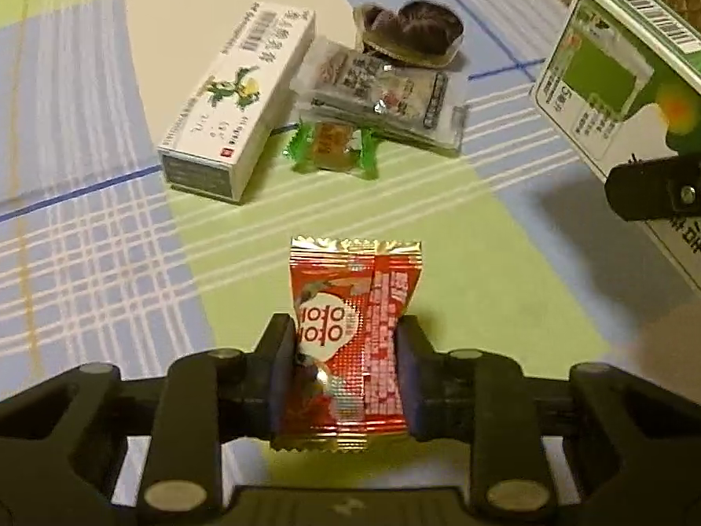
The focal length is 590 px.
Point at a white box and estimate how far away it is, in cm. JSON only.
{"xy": [213, 145], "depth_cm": 25.6}
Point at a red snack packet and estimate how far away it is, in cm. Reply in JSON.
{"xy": [353, 288], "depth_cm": 15.7}
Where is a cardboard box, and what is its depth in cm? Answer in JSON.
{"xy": [632, 85], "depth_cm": 17.4}
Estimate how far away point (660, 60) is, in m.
0.163
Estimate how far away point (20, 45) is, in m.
0.341
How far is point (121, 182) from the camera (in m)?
0.275
